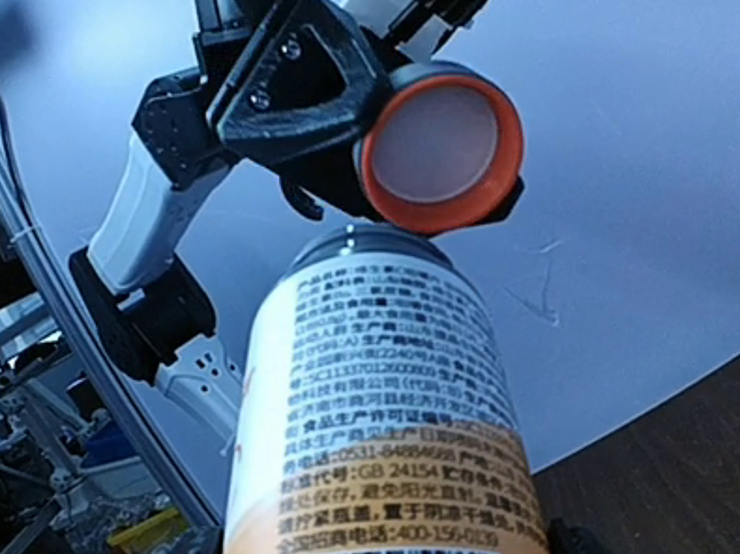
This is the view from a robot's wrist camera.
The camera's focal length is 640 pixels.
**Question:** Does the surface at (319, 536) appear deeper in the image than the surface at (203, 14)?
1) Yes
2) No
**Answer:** 2)

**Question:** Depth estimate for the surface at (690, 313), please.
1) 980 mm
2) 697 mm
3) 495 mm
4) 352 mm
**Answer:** 2)

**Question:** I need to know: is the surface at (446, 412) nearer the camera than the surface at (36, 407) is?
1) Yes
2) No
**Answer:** 1)

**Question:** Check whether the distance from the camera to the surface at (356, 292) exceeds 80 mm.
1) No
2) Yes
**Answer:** 2)

